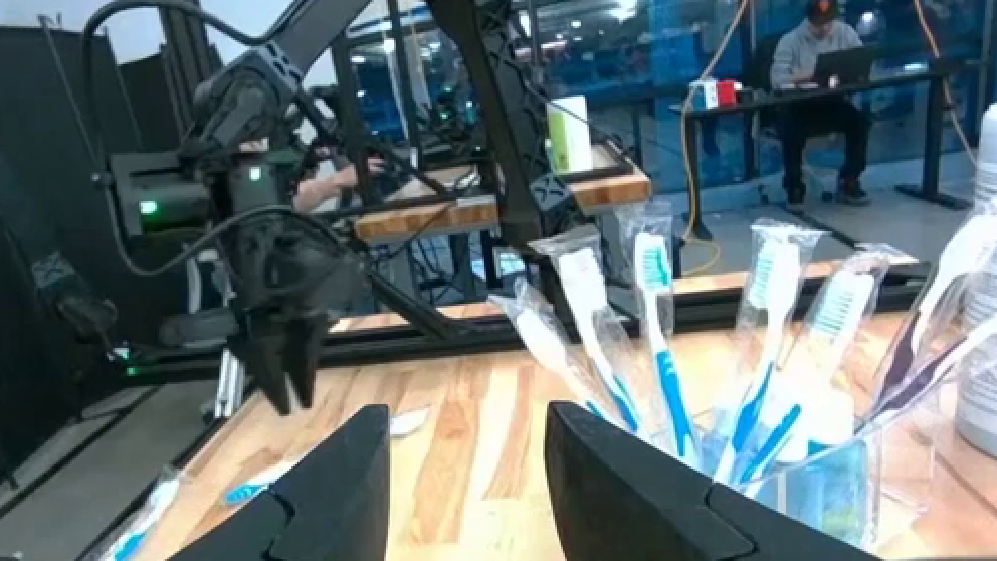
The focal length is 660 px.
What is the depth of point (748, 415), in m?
0.319
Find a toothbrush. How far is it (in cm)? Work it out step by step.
Position in the image: (967, 252)
Edge pixels: (885, 369), (994, 213)
Size in the image = √((994 - 885)² + (369 - 213)²) = 190 px
Real size ≈ 9.6 cm
Distance = focal length · real size / size in the image = 660 · 9.6 / 190 = 33.3 cm
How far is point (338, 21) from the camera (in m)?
0.524
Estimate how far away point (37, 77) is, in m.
2.849
